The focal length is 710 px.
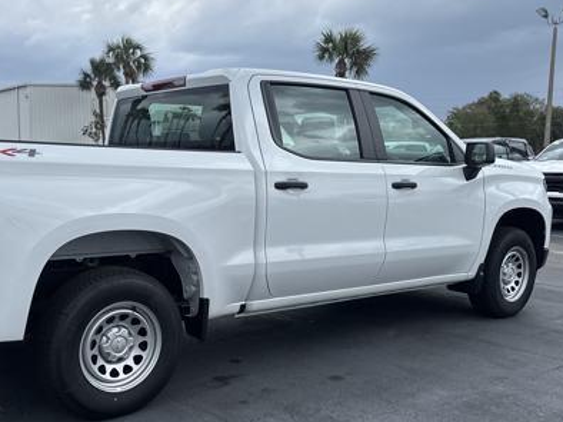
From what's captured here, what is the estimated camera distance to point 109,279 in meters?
3.81

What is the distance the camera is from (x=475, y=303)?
6.62 m

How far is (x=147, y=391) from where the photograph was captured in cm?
403

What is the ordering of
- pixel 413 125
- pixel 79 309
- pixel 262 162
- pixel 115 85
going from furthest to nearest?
pixel 115 85 → pixel 413 125 → pixel 262 162 → pixel 79 309

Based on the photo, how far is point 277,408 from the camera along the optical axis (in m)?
4.25

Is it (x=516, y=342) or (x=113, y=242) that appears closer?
(x=113, y=242)

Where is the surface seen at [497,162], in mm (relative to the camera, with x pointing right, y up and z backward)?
(1866, 415, -6420)

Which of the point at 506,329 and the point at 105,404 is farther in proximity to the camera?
the point at 506,329

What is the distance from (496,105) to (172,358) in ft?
198

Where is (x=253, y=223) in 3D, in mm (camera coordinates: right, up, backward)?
(-174, -80, -4411)

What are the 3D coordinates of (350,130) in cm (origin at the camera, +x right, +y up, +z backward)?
(49, 57, -520)

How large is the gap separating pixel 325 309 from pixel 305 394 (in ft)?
7.78

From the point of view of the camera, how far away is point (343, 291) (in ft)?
16.9

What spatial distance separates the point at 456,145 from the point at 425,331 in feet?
5.18

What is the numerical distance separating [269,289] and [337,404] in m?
0.83

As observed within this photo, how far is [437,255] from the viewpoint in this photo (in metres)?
5.78

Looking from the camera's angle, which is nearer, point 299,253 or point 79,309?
point 79,309

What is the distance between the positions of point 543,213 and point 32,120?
4056cm

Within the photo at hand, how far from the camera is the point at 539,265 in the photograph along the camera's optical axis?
708 cm

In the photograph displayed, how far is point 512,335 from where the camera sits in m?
6.14

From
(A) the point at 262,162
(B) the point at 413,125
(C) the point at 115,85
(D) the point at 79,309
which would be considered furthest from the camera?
(C) the point at 115,85

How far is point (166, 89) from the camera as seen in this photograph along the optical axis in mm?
5127

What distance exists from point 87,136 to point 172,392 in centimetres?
4157
